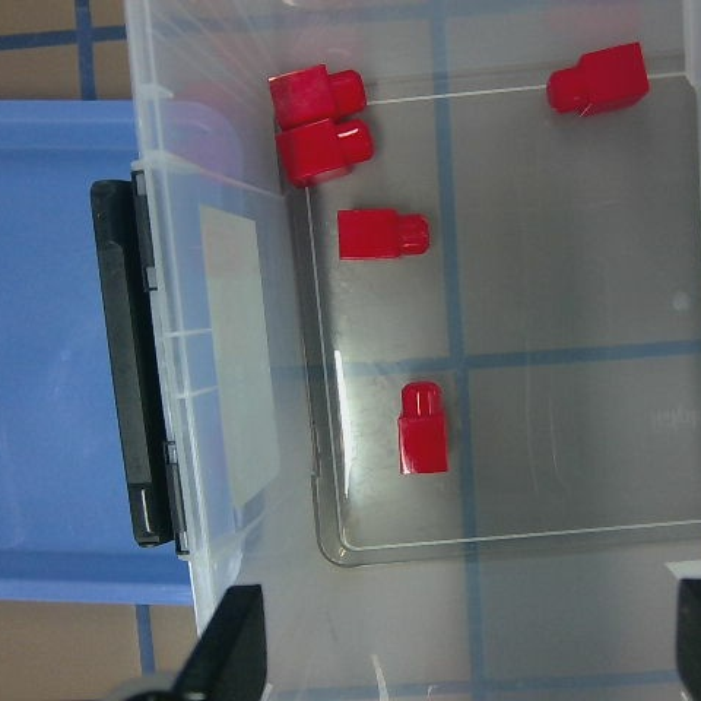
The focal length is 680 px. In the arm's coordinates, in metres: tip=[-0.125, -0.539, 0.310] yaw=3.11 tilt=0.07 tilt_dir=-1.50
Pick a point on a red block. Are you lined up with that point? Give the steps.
Red block: pixel (606, 81)
Going straight down, the gripper lands at: (441, 424)
Offset right in the picture ≈ 0.108 m
Offset up in the picture ≈ 0.215 m
Picture right, in the arm's axes = (cos(yaw), sin(yaw)) = (cos(3.11), sin(3.11)) = (-1.000, 0.032)
Picture up, in the arm's axes = (-sin(yaw), cos(yaw)) = (-0.032, -1.000)
Move = offset right · picture right + offset up · picture up = 0.108 · (-1.000, 0.032) + 0.215 · (-0.032, -1.000) = (-0.115, -0.212) m
Goal = tip + move = (-0.125, -0.539) + (-0.115, -0.212) = (-0.240, -0.751) m
Length of the move = √((-0.115)² + (-0.212)²) = 0.241 m
Lined up (within 0.02 m)? 0.241 ≥ 0.02, so no
